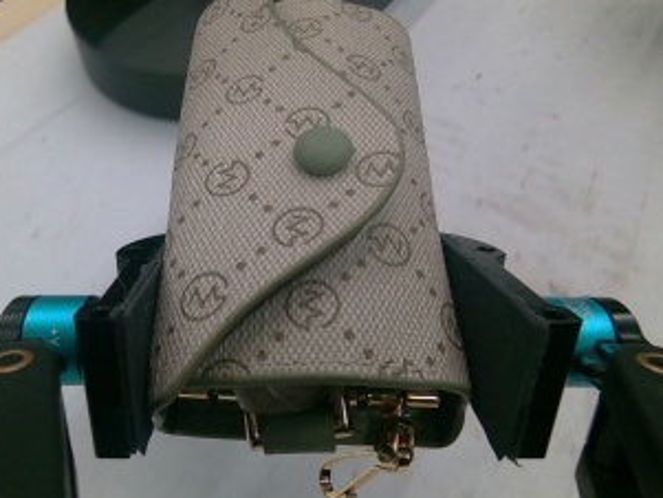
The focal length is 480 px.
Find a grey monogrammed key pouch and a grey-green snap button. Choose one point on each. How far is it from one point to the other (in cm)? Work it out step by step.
Grey monogrammed key pouch: pixel (305, 305), depth: about 8.0 cm
Grey-green snap button: pixel (322, 146), depth: about 8.6 cm
Offset in the image plane: about 2.8 cm
Depth offset = 8.6 - 8.0 = 0.6 cm
Total distance = sqrt(offset in the image plane^2 + depth offset^2) = sqrt(2.8^2 + 0.6^2) = 2.9 cm
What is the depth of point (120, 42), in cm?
29.3
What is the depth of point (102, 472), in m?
0.162
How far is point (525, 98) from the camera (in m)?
0.263
